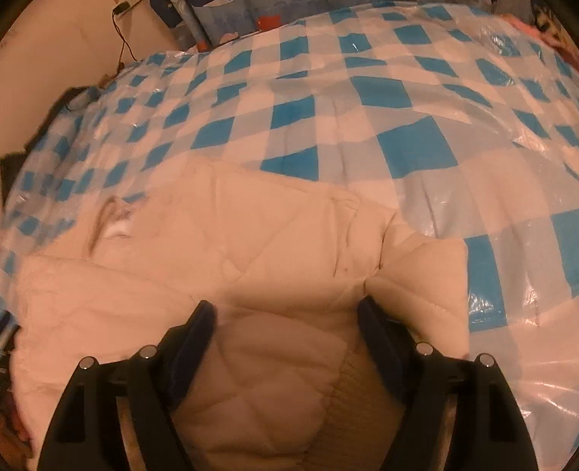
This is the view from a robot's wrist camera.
Input: Need depth of the point at (288, 219) from the camera.
Output: Somewhere near 0.139 metres.
Input: Seen from the camera, which is farther off, the point at (329, 62) or the point at (284, 339)?
Output: The point at (329, 62) is the more distant one.
Input: Give me the depth of the point at (314, 362).
Output: The point at (314, 362) sits about 0.099 metres away.
Input: So how far is the point at (284, 339) from the point at (288, 219)?
Output: Somewhere around 0.068 metres.
Input: Estimate, in the real 3D scene, the distance from the point at (458, 229) to the point at (413, 168).
Output: About 0.059 metres apart.
